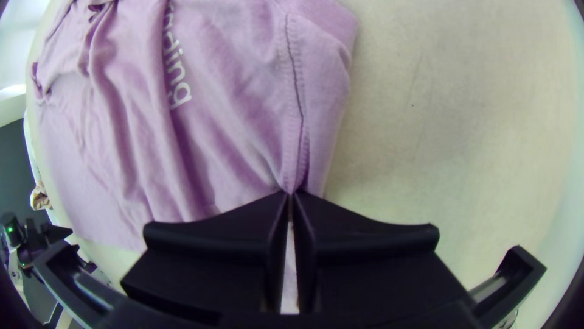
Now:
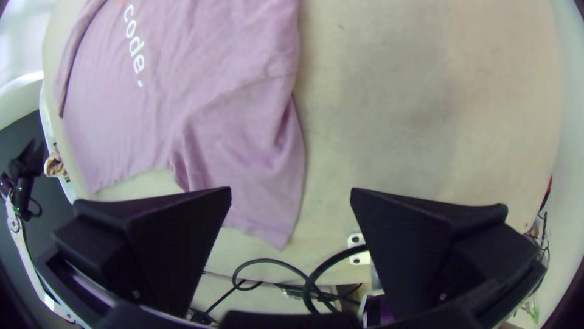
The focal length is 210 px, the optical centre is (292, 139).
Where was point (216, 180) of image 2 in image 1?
hidden
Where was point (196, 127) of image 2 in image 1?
hidden
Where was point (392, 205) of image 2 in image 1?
on the gripper
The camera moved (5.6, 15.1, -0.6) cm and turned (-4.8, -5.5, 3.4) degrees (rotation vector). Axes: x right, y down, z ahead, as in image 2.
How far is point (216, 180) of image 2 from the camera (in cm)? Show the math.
Same point in image 1: hidden, so can't triangulate
Estimated depth ~ 19.7 cm
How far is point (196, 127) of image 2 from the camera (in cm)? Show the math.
Same point in image 1: hidden, so can't triangulate
Estimated depth ~ 17.9 cm
